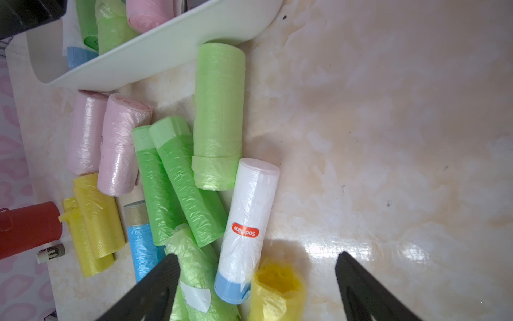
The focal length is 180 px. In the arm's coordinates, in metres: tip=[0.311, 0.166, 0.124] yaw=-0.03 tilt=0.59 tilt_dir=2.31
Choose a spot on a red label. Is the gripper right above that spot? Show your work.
Red label: at (250, 232)
Where the gripper would land: (298, 206)
Gap right in the image ≈ -0.040 m
Gap up in the image ≈ -0.020 m
Image right, in the arm's axes = (cos(yaw), sin(yaw)) = (cos(-0.03), sin(-0.03)) = (1.000, -0.030)
Image up, in the arm's axes = (-sin(yaw), cos(yaw)) = (0.030, 1.000)
Move = gap right × image right + gap up × image up = -0.040 × (1.000, -0.030) + (-0.020) × (0.030, 1.000) = (-0.041, -0.019) m
Goal = tip + move = (0.311, 0.166) + (-0.041, -0.019) = (0.270, 0.147) m
Distance to move = √((-0.041)² + (-0.019)²) = 0.045 m
Lined up (within 0.02 m)? 0.045 ≥ 0.02, so no
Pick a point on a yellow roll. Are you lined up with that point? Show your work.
Yellow roll: at (93, 265)
Where the gripper would land: (298, 206)
Gap right in the image ≈ -0.344 m
Gap up in the image ≈ -0.133 m
Image right, in the arm's axes = (cos(yaw), sin(yaw)) = (cos(-0.03), sin(-0.03)) = (1.000, -0.030)
Image up, in the arm's axes = (-sin(yaw), cos(yaw)) = (0.030, 1.000)
Move = gap right × image right + gap up × image up = -0.344 × (1.000, -0.030) + (-0.133) × (0.030, 1.000) = (-0.348, -0.123) m
Goal = tip + move = (0.311, 0.166) + (-0.348, -0.123) = (-0.037, 0.043) m
Distance to move = √((-0.348)² + (-0.123)²) = 0.369 m
Lined up (within 0.02 m)? 0.369 ≥ 0.02, so no
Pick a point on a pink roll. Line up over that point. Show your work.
Pink roll: at (127, 114)
Where the gripper would land: (298, 206)
Gap right in the image ≈ -0.217 m
Gap up in the image ≈ 0.100 m
Image right, in the arm's axes = (cos(yaw), sin(yaw)) = (cos(-0.03), sin(-0.03)) = (1.000, -0.030)
Image up, in the arm's axes = (-sin(yaw), cos(yaw)) = (0.030, 1.000)
Move = gap right × image right + gap up × image up = -0.217 × (1.000, -0.030) + 0.100 × (0.030, 1.000) = (-0.214, 0.107) m
Goal = tip + move = (0.311, 0.166) + (-0.214, 0.107) = (0.097, 0.273) m
Distance to move = √((-0.214)² + 0.107²) = 0.239 m
Lined up before the move (within 0.02 m)? 0.239 ≥ 0.02, so no
